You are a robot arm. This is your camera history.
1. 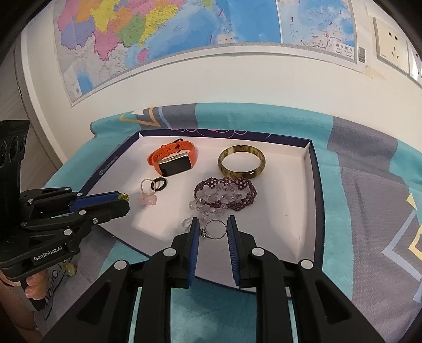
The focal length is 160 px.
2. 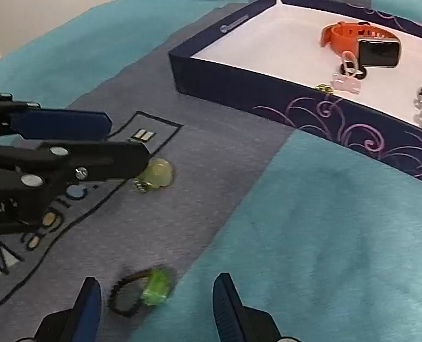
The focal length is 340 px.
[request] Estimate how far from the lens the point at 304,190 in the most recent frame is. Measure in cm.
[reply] Estimated at 15.6 cm.
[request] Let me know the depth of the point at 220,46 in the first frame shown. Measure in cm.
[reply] Depth: 19.1 cm.
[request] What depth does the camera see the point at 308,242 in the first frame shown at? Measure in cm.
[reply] About 11.6 cm.
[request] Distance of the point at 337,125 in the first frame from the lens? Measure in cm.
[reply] About 19.2 cm from the camera.
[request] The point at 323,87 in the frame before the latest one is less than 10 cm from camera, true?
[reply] No.
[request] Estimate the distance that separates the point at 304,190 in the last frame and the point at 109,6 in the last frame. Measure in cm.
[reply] About 43.5 cm apart.
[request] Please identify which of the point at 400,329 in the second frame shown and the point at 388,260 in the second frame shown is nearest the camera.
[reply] The point at 400,329 in the second frame shown is nearer.
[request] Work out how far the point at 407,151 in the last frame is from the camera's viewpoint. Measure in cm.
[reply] Its depth is about 14.8 cm.
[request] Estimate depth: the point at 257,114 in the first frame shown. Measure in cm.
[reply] 23.8 cm or so.
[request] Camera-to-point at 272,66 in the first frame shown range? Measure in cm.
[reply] That's 19.0 cm.
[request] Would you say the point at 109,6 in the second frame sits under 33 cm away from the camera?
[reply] No.
